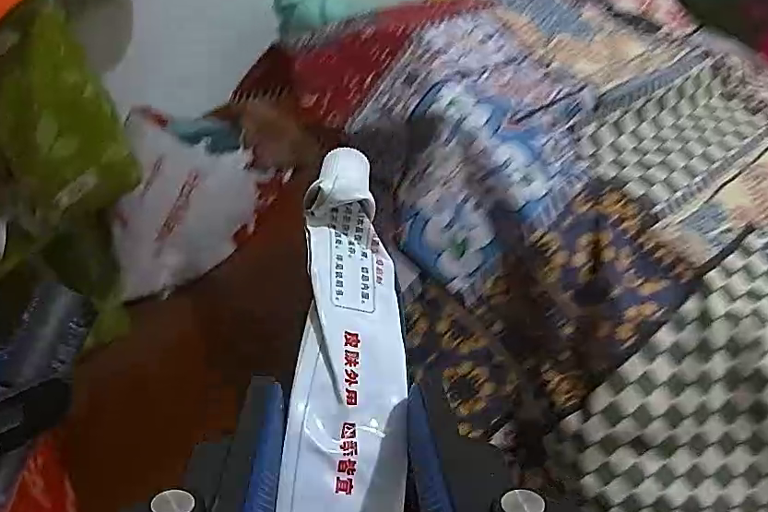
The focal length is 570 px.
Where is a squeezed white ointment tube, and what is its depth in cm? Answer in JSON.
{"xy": [341, 485], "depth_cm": 11.9}
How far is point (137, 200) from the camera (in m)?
0.908
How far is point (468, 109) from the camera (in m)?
0.392
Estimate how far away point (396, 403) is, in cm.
12.9
